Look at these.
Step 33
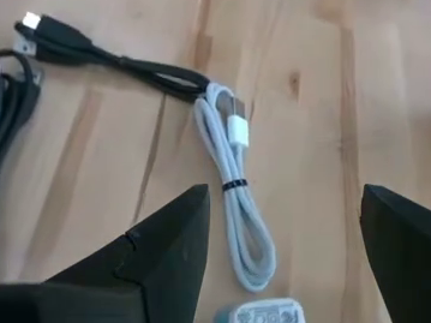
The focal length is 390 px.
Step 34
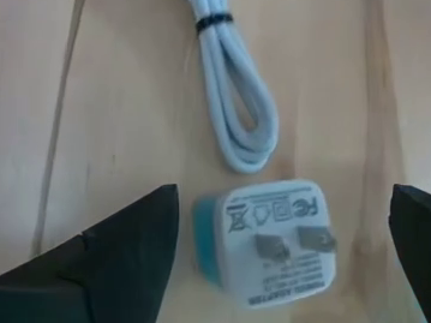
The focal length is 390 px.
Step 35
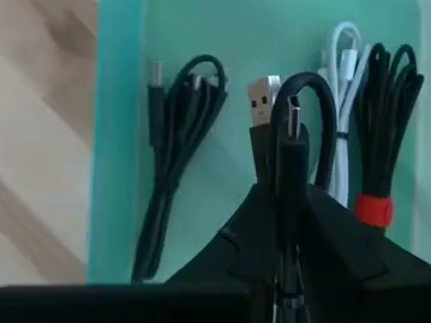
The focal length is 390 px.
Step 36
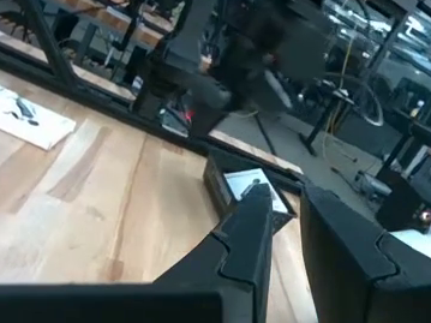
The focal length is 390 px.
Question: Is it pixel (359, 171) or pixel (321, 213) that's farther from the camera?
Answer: Pixel (359, 171).

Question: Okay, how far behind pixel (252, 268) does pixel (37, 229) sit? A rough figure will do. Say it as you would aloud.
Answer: Thirty-three centimetres.

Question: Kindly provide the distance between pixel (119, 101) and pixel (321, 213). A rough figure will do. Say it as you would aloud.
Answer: Sixty-eight centimetres.

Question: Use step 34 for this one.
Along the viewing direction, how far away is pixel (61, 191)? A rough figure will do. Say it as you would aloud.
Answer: Thirteen centimetres.

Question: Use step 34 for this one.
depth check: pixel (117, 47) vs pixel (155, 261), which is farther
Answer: Pixel (117, 47).

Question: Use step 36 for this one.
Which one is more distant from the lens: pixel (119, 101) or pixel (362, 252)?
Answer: Pixel (119, 101).

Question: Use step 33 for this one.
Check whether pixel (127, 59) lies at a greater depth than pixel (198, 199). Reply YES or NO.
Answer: YES.

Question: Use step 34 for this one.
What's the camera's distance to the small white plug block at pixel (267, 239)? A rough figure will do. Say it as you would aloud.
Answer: Eleven centimetres.

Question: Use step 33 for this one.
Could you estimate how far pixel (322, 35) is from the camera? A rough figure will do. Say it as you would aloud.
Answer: Twenty-nine centimetres.

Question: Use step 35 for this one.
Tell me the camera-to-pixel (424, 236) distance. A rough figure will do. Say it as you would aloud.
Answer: Twenty-three centimetres.

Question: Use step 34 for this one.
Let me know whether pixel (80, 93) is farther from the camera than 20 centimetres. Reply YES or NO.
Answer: NO.

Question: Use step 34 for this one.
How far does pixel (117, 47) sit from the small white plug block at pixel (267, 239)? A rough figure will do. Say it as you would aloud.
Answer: Nine centimetres.

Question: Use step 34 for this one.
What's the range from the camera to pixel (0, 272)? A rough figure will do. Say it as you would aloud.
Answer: Thirteen centimetres.

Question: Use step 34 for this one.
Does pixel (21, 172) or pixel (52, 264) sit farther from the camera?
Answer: Pixel (21, 172).

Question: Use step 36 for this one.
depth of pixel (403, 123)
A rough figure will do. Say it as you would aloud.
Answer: Four hundred forty-nine centimetres.

